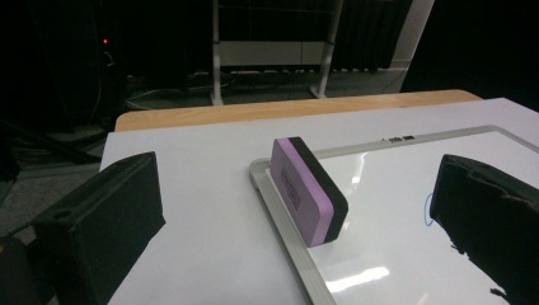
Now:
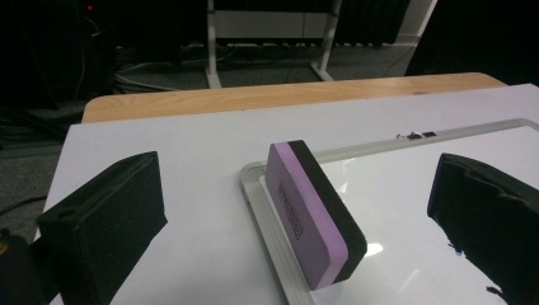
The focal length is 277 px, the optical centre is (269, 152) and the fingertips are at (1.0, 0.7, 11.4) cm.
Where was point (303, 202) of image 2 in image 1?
[300, 177]
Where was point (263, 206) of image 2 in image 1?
[269, 191]
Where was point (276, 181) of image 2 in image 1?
[279, 168]
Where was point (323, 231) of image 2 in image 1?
[315, 195]
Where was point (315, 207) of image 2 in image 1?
[309, 181]
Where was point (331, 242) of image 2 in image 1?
[320, 201]
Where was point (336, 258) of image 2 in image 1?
[324, 214]
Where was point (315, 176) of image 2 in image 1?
[309, 160]
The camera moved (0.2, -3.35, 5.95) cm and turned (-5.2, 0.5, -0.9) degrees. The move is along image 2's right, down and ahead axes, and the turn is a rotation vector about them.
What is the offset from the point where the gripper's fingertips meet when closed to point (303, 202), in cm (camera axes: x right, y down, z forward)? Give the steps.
Same point in image 1: (300, 177)
Lens distortion: small
Without the rotation = (300, 177) rotated by (5.2, -0.5, 0.9) degrees = (297, 152)
Shift in y = 152 − 202 = -50 px
Pixels from centre = 152 − 152 = 0 px
Depth = (focal length × move down − pixels from centre × move ahead) / shift = (277 × (-3.35) − 0 × 5.95) / (-50) = (-927.95 − 0) / (-50) = -927.95 / (-50) = 18.6 cm
Right of the camera = (x − centre x) × depth / focal length = (303 − 269) × 18.6 / 277 = 2.3 cm
Down from the camera = (y − centre y) × depth / focal length = (202 − 152) × 18.6 / 277 = 3.4 cm
From the fingertips = (right, down, depth) − fingertips = (2.3, 3.4, 18.6) − (1.0, 0.7, 11.4) = (1.3, 2.7, 7.2) cm
Between the fingers? no
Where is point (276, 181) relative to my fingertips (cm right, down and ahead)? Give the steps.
Same point in image 1: (279, 168)
Lens distortion: small
Without the rotation = (279, 168) rotated by (5.2, -0.5, 0.9) degrees = (277, 143)
Shift in y = 143 − 181 = -38 px
Pixels from centre = 143 − 152 = -9 px
Depth = (focal length × move down − pixels from centre × move ahead) / shift = (277 × (-3.35) − (-9) × 5.95) / (-38) = (-927.95 − (-53.55)) / (-38) = -874.4 / (-38) = 23.0 cm
Right of the camera = (x − centre x) × depth / focal length = (276 − 269) × 23.0 / 277 = 0.6 cm
Down from the camera = (y − centre y) × depth / focal length = (181 − 152) × 23.0 / 277 = 2.4 cm
From the fingertips = (right, down, depth) − fingertips = (0.6, 2.4, 23.0) − (1.0, 0.7, 11.4) = (-0.4, 1.7, 11.6) cm
Between the fingers? no
